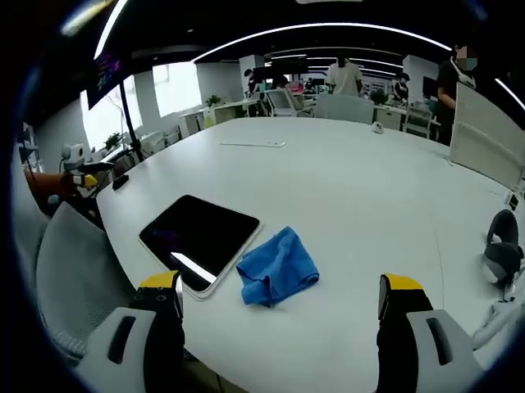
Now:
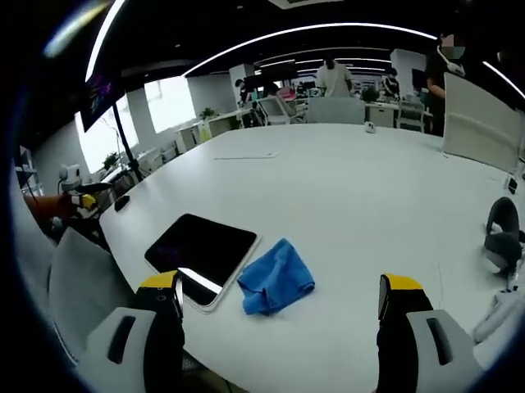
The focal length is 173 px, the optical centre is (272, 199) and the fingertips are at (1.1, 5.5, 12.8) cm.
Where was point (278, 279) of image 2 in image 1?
[281, 268]
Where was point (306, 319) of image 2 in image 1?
[307, 312]
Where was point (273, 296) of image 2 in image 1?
[276, 286]
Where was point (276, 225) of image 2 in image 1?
[280, 212]
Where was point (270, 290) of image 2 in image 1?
[273, 279]
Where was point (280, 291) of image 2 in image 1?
[282, 280]
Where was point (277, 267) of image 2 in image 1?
[281, 255]
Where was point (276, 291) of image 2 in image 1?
[279, 281]
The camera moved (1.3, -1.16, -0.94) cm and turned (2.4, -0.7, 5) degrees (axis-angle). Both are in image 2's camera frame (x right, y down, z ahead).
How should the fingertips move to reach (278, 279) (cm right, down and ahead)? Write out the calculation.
In image 1: (281, 268)
Lens distortion: small
Without the rotation = (281, 268) rotated by (-2.4, 0.7, -5) degrees = (290, 275)
Disparity in x = 290 - 278 = 12 px
Pixels from centre = 290 - 272 = 18 px
Depth = (focal length × move right - pixels from centre × move ahead) / disparity = (173 × 1.3 - 18 × (-0.94)) / 12 = (224.9 - (-16.92)) / 12 = 241.82 / 12 = 20.2 cm
Right of the camera ≈ 0.7 cm
Down from the camera ≈ 10.1 cm
From the fingertips = (right, down, depth) - fingertips = (0.7, 10.1, 20.2) - (1.1, 5.5, 12.8) = (-0.4, 4.6, 7.4) cm
Would the fingertips close on that exact spot? no
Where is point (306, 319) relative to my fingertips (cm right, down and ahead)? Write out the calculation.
In image 1: (307, 312)
Lens distortion: too large to triangulate
Depth ≈ 16.6 cm
Right of the camera ≈ 4.0 cm
Down from the camera ≈ 14.3 cm
From the fingertips = (right, down, depth) - fingertips = (4.0, 14.3, 16.6) - (1.1, 5.5, 12.8) = (2.9, 8.8, 3.8) cm
Would the fingertips close on that exact spot? no
